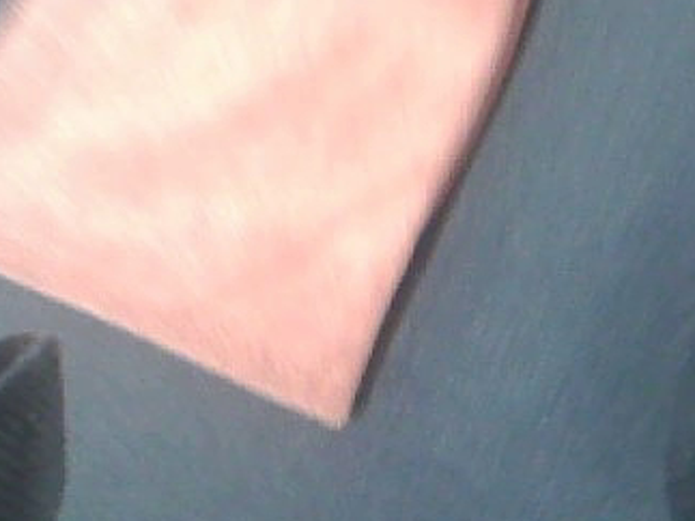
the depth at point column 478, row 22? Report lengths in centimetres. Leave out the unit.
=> 34.0
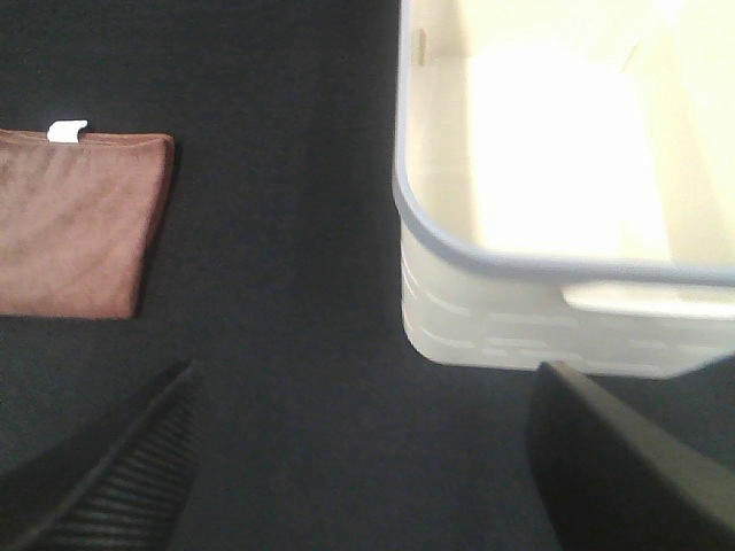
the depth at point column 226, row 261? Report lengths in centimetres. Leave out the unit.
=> 47.6
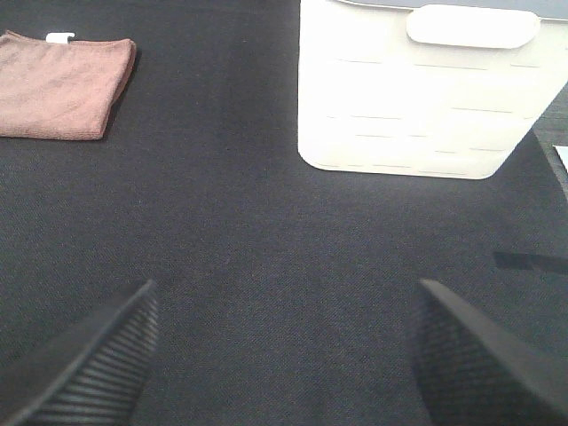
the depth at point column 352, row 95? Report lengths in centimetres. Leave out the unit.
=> 37.9
